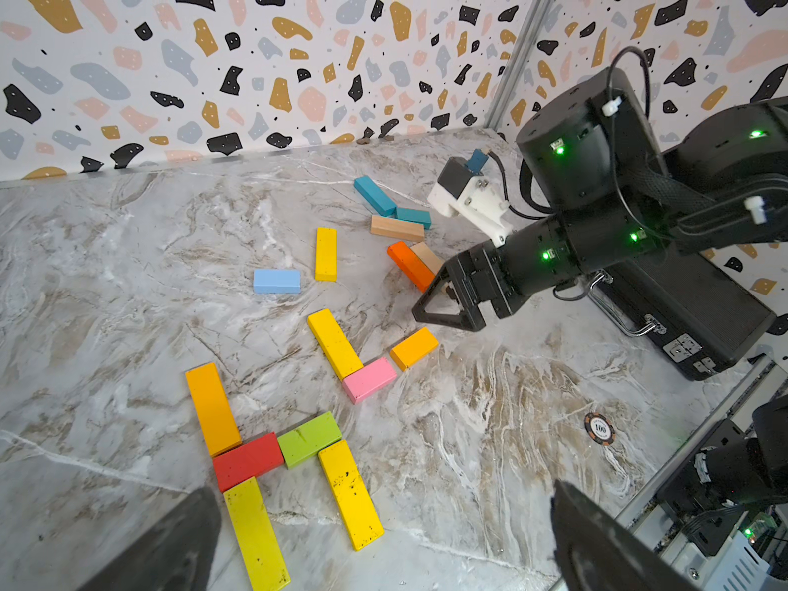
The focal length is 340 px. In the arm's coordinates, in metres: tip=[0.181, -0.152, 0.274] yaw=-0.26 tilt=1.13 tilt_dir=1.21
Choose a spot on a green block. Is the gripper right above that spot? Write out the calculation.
Green block: pixel (309, 439)
Spot straight below the gripper: (319, 558)
Gap right in the image ~ -0.022 m
Gap up in the image ~ 0.093 m
Image right, in the arm's axes = (cos(yaw), sin(yaw)) = (cos(-0.26), sin(-0.26)) = (0.966, -0.257)
Image up, in the arm's axes = (-sin(yaw), cos(yaw)) = (0.257, 0.966)
Move = gap right * image right + gap up * image up = -0.022 * (0.966, -0.257) + 0.093 * (0.257, 0.966) = (0.003, 0.095) m
Goal = tip + move = (0.181, -0.152) + (0.003, 0.095) = (0.184, -0.057) m
Distance to move = sqrt(0.003**2 + 0.095**2) = 0.095 m
Lined up (within 0.02 m)? 0.095 >= 0.02, so no
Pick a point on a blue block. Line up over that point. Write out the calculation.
Blue block: pixel (277, 281)
Spot straight below the gripper: (319, 558)
Gap right in the image ~ -0.087 m
Gap up in the image ~ 0.277 m
Image right, in the arm's axes = (cos(yaw), sin(yaw)) = (cos(-0.26), sin(-0.26)) = (0.966, -0.257)
Image up, in the arm's axes = (-sin(yaw), cos(yaw)) = (0.257, 0.966)
Move = gap right * image right + gap up * image up = -0.087 * (0.966, -0.257) + 0.277 * (0.257, 0.966) = (-0.013, 0.290) m
Goal = tip + move = (0.181, -0.152) + (-0.013, 0.290) = (0.168, 0.138) m
Distance to move = sqrt((-0.013)**2 + 0.290**2) = 0.290 m
Lined up before the move (within 0.02 m)? 0.290 >= 0.02, so no
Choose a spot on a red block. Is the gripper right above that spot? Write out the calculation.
Red block: pixel (249, 461)
Spot straight below the gripper: (319, 558)
Gap right in the image ~ -0.075 m
Gap up in the image ~ 0.069 m
Image right, in the arm's axes = (cos(yaw), sin(yaw)) = (cos(-0.26), sin(-0.26)) = (0.966, -0.257)
Image up, in the arm's axes = (-sin(yaw), cos(yaw)) = (0.257, 0.966)
Move = gap right * image right + gap up * image up = -0.075 * (0.966, -0.257) + 0.069 * (0.257, 0.966) = (-0.055, 0.086) m
Goal = tip + move = (0.181, -0.152) + (-0.055, 0.086) = (0.126, -0.066) m
Distance to move = sqrt((-0.055)**2 + 0.086**2) = 0.102 m
Lined up (within 0.02 m)? 0.102 >= 0.02, so no
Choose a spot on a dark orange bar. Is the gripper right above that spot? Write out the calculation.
Dark orange bar: pixel (411, 265)
Spot straight below the gripper: (319, 558)
Gap right in the image ~ 0.098 m
Gap up in the image ~ 0.341 m
Image right, in the arm's axes = (cos(yaw), sin(yaw)) = (cos(-0.26), sin(-0.26)) = (0.966, -0.257)
Image up, in the arm's axes = (-sin(yaw), cos(yaw)) = (0.257, 0.966)
Move = gap right * image right + gap up * image up = 0.098 * (0.966, -0.257) + 0.341 * (0.257, 0.966) = (0.182, 0.304) m
Goal = tip + move = (0.181, -0.152) + (0.182, 0.304) = (0.363, 0.152) m
Distance to move = sqrt(0.182**2 + 0.304**2) = 0.354 m
Lined up (within 0.02 m)? 0.354 >= 0.02, so no
